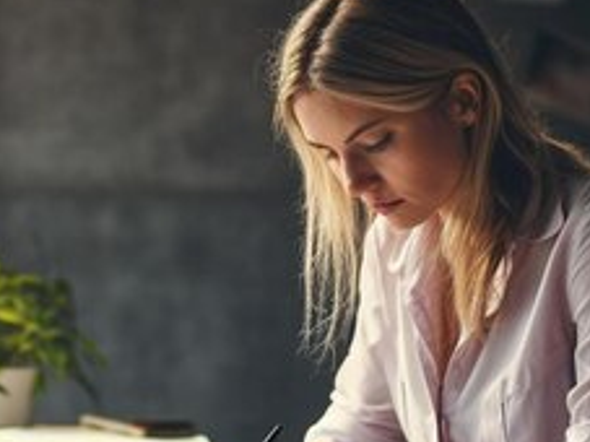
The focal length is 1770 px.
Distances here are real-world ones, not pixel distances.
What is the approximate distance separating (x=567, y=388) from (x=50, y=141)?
2.42m

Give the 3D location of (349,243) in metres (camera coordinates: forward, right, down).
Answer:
(2.40, 0.07, 0.03)

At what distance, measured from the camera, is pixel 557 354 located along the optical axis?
209cm

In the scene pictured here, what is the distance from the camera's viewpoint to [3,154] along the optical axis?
4314 mm

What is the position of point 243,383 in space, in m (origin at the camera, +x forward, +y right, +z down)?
(4.39, -0.13, 0.40)

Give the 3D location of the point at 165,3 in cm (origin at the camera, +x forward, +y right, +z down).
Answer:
(437, -32, -53)

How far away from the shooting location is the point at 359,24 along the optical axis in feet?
6.76

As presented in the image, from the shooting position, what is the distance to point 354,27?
6.75ft

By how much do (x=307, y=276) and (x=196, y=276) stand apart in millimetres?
1967

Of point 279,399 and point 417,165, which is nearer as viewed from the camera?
point 417,165

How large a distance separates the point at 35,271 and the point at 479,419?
7.70ft

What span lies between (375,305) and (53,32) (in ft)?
7.12

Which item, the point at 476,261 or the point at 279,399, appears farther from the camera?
the point at 279,399

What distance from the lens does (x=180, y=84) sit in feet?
14.3

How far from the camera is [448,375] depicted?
7.19ft

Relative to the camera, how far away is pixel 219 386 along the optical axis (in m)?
4.39

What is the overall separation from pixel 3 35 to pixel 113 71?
0.92 ft

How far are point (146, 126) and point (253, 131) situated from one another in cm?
26

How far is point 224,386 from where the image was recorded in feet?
14.4

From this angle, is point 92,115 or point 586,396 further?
point 92,115

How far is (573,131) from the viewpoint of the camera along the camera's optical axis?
4481 millimetres
